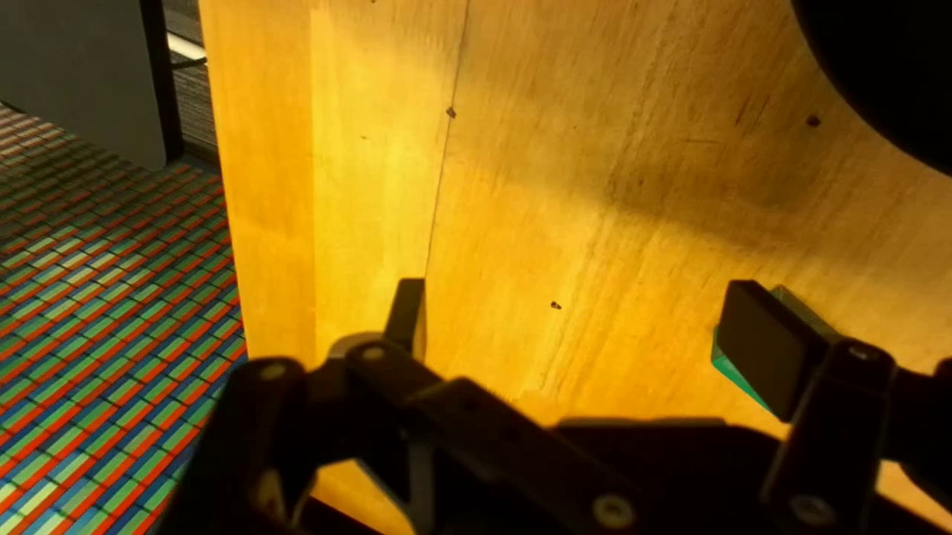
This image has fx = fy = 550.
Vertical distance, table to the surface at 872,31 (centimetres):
3.5
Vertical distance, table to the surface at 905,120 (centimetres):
6.6
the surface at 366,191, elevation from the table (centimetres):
0.0
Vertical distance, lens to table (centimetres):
23.3
